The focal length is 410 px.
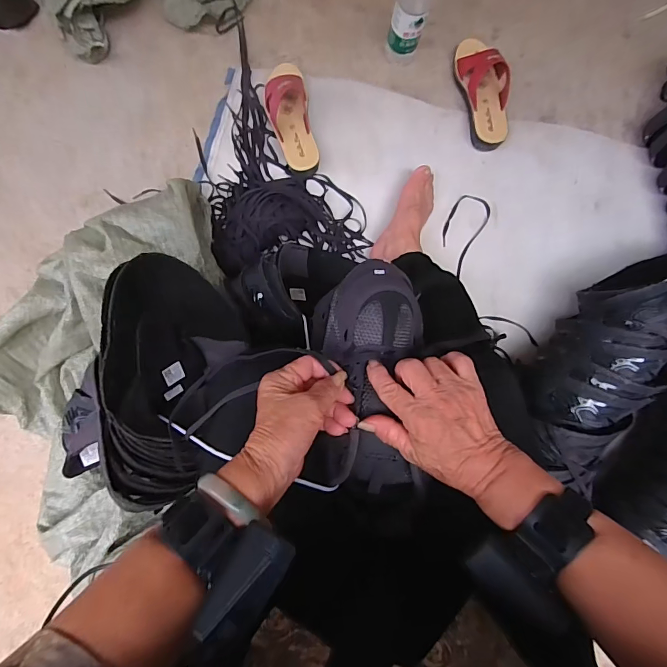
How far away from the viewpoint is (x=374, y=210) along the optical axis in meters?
0.812

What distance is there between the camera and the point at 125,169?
2.607ft

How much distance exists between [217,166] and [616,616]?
2.745 ft

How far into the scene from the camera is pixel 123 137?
801mm

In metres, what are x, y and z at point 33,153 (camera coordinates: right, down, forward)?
(-0.595, -0.358, 0.787)

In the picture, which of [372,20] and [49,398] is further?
[372,20]

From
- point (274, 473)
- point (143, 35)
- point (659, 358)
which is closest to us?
point (274, 473)

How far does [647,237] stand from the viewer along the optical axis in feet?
2.674

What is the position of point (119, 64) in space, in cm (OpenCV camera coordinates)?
(-43.9, -55.3, 81.5)

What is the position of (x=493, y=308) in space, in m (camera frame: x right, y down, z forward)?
(0.309, -0.050, 0.795)

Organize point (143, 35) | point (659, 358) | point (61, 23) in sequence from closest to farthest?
point (659, 358) < point (61, 23) < point (143, 35)

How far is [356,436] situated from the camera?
370 mm

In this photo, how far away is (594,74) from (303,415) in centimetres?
101.9

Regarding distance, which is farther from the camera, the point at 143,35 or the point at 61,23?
the point at 143,35

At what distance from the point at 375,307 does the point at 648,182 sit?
0.802 m

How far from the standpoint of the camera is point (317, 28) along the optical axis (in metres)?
0.841

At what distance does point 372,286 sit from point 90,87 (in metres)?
0.808

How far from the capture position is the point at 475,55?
81.7 centimetres

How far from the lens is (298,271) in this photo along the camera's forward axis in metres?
0.709

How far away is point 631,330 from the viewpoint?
644 mm

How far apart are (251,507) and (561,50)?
42.68 inches

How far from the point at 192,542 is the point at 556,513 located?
0.255 m

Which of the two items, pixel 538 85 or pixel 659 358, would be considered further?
pixel 538 85
